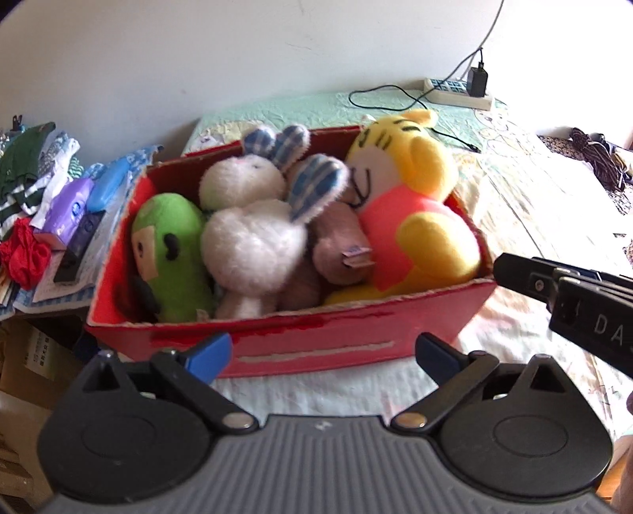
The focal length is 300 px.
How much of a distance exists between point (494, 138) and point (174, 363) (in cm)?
62.8

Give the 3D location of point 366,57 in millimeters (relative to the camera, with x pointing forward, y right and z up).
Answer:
(554, 92, 471)

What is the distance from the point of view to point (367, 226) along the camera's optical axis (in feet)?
0.733

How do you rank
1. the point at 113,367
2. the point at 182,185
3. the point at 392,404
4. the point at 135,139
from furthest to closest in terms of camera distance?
the point at 135,139 > the point at 182,185 > the point at 392,404 > the point at 113,367

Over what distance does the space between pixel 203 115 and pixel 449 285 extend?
695 mm

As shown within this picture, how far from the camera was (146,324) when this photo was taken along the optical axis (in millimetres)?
160

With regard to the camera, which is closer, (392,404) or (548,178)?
(392,404)

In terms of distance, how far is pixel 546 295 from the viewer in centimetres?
10.4

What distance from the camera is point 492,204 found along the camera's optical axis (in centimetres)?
38.3

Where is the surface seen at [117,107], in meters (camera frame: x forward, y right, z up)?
(0.533, -0.533, 0.396)

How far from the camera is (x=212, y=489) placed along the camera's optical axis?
37 mm

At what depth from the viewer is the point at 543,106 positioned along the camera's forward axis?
0.642 meters

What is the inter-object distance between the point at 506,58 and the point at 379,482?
0.897 m

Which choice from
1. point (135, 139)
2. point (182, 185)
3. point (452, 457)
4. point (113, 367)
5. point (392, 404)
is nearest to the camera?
point (452, 457)

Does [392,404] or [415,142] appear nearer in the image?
[415,142]

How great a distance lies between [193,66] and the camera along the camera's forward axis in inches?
20.08

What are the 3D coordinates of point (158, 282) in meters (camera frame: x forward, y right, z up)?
(0.211, -0.136, -0.016)

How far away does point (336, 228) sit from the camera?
21.1 cm

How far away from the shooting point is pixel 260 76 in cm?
56.7

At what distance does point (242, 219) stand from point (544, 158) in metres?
0.597

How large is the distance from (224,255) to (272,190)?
95mm

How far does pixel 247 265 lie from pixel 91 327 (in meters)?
0.134

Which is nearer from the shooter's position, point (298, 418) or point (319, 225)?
point (298, 418)
